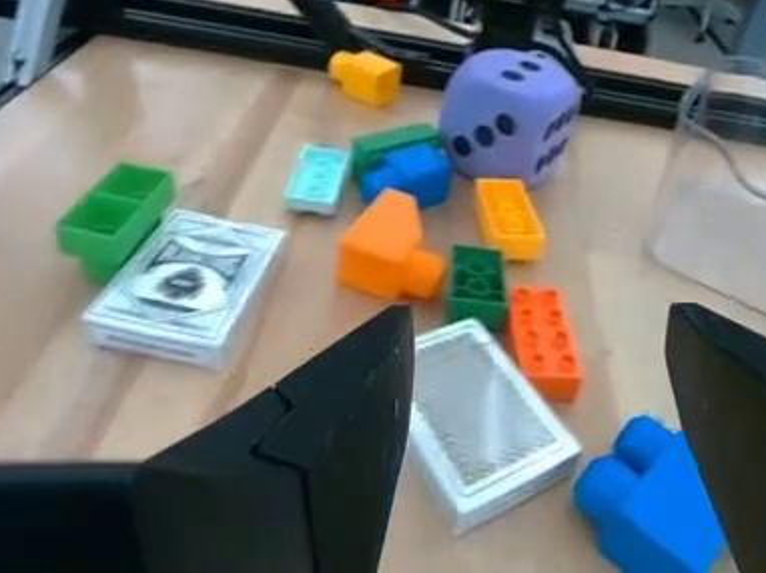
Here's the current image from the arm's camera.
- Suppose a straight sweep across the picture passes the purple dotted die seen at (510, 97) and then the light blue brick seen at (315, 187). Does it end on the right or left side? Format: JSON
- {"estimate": "left"}
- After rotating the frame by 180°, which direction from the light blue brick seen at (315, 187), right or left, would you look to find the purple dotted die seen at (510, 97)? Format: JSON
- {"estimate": "left"}
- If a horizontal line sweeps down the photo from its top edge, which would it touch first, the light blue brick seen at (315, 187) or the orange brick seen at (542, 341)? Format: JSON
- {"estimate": "the light blue brick"}
